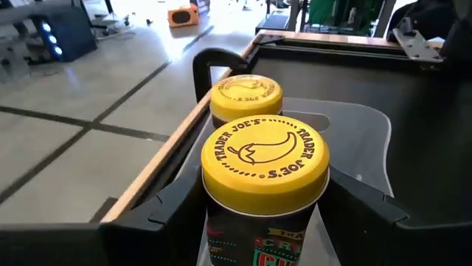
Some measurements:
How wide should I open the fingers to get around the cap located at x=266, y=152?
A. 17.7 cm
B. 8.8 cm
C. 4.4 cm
C. 4.4 cm
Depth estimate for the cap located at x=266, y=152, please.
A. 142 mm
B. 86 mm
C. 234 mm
B. 86 mm
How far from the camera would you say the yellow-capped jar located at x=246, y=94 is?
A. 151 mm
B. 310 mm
A. 151 mm
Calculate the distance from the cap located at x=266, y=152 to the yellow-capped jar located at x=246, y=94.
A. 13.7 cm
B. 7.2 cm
B. 7.2 cm
